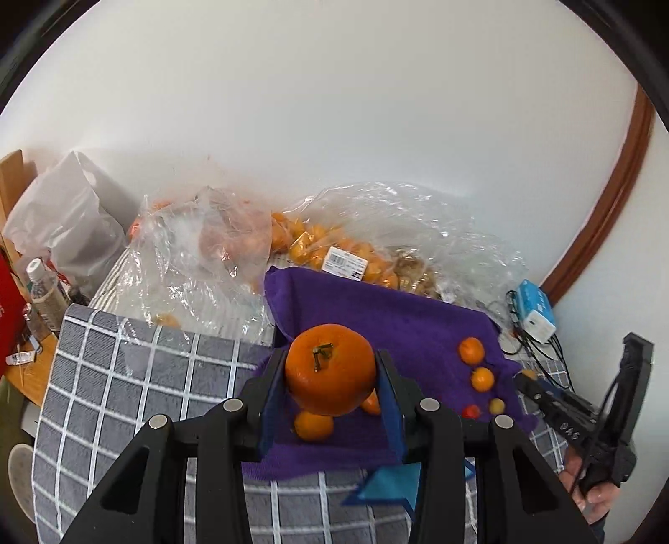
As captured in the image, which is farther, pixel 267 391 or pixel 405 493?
pixel 405 493

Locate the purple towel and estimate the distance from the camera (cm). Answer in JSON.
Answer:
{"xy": [389, 318], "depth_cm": 33.8}

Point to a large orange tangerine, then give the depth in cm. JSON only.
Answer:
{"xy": [330, 366], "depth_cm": 9.8}

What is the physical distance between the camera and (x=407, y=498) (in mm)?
183

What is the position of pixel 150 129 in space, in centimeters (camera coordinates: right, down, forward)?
(-29.7, -26.7, 28.5)

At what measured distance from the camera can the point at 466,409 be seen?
258 millimetres

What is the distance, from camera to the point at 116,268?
0.843ft

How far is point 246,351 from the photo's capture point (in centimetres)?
24.5

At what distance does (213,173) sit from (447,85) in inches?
15.69

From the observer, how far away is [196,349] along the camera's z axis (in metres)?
0.225

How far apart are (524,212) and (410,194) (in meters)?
0.314

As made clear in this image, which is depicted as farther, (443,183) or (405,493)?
(443,183)

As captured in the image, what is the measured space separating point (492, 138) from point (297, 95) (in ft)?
1.084

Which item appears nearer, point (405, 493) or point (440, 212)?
point (405, 493)

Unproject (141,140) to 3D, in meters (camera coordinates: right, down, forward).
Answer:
(-0.322, -0.256, 0.293)

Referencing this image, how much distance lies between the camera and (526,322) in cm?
43.8

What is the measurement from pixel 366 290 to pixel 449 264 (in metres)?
0.180

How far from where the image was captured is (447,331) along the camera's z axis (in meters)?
0.356

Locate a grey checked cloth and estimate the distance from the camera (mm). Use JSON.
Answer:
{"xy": [126, 377], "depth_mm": 178}

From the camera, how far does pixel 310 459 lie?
164 mm
